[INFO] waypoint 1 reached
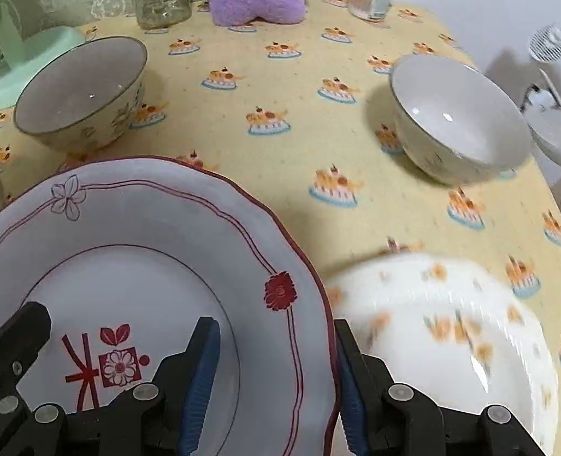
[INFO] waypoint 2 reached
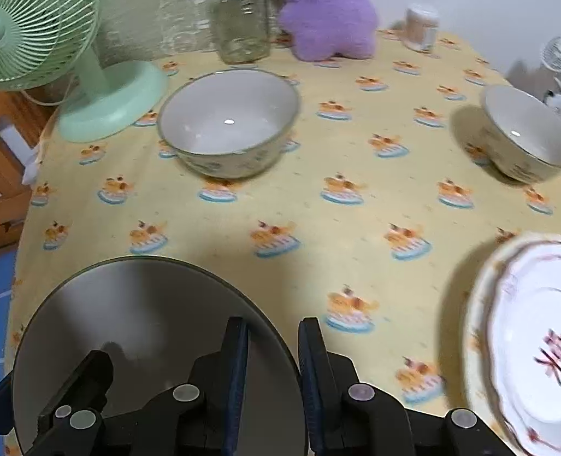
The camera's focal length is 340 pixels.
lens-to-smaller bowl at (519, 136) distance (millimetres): 312
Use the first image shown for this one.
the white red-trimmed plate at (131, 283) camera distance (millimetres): 129
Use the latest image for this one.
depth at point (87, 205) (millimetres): 315
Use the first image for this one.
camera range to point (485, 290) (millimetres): 174
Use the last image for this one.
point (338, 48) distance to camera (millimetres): 415
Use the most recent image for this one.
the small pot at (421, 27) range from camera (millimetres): 422
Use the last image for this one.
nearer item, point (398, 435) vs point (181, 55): point (398, 435)
